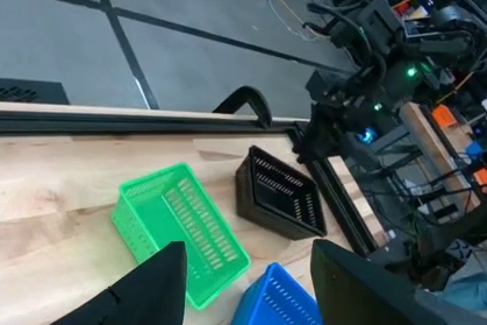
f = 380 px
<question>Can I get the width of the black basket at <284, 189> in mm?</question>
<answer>169 millimeters</answer>
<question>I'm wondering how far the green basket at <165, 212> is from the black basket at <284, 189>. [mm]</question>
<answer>256 millimeters</answer>
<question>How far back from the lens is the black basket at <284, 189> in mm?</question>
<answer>660 millimeters</answer>
